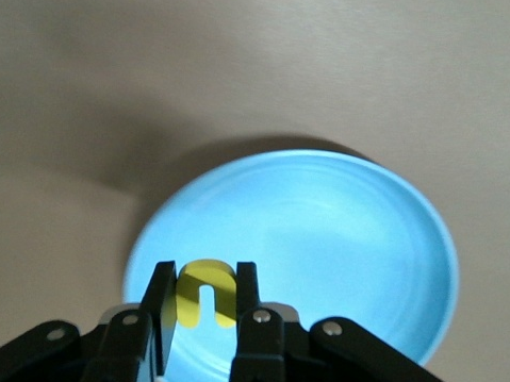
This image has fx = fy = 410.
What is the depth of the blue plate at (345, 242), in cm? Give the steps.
Physical size ~ 17.7 cm
Opposite edges: (158, 211), (458, 274)
Apparent size = sqrt((458 - 158)**2 + (274 - 211)**2) = 307 px
Distance = focal length * physical size / apparent size = 410 * 17.7 / 307 = 23.6 cm
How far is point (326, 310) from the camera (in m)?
0.263
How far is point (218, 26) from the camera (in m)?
0.217
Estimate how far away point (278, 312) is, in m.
0.122
